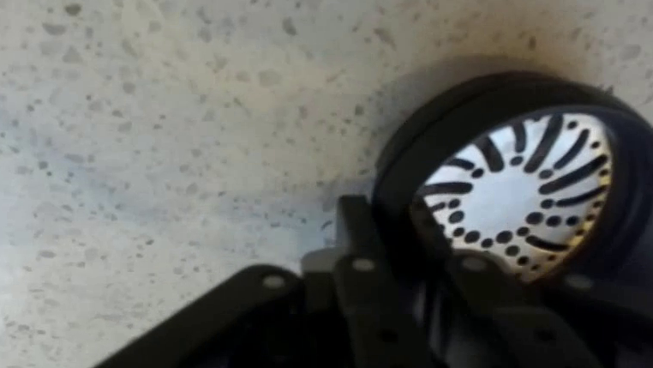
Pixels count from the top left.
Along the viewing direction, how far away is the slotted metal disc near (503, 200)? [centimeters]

18.9 cm

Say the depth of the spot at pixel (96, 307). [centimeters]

19.0 cm

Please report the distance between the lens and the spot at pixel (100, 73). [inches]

5.8 in

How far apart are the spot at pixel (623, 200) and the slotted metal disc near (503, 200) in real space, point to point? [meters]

0.036 m

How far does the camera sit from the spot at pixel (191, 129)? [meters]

0.162 m

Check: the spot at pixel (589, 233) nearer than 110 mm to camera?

No

